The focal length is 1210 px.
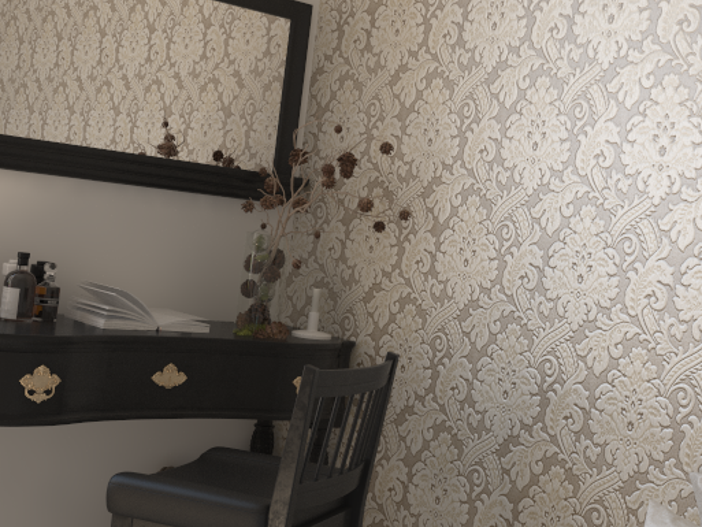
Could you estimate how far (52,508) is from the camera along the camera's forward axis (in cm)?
314

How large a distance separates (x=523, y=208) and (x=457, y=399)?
19.3 inches

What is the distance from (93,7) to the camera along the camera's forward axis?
3.06 meters

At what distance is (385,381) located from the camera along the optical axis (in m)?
2.61

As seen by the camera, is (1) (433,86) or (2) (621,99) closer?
(2) (621,99)

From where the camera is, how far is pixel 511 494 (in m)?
2.74

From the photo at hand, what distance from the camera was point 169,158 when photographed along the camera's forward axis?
3.23m

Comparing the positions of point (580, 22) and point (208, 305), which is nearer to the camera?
point (580, 22)

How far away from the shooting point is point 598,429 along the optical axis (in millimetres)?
2545

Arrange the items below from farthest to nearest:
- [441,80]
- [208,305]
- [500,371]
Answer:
[208,305], [441,80], [500,371]

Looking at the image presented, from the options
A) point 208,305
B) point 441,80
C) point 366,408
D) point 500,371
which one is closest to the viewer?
point 366,408

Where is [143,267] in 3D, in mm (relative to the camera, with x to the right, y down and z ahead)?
(-538, 9, 3226)

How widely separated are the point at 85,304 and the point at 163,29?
2.43ft

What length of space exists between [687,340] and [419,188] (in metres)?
0.92

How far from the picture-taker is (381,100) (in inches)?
127

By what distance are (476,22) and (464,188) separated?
41 cm

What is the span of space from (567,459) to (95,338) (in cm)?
107

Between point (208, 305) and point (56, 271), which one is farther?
point (208, 305)

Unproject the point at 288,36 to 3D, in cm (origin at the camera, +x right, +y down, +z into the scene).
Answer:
(-18, -64, 342)

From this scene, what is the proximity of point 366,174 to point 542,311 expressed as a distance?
76 cm

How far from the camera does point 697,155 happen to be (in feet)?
7.83

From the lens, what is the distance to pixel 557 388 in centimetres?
265

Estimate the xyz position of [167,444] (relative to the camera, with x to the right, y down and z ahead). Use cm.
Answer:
(-49, 48, 332)
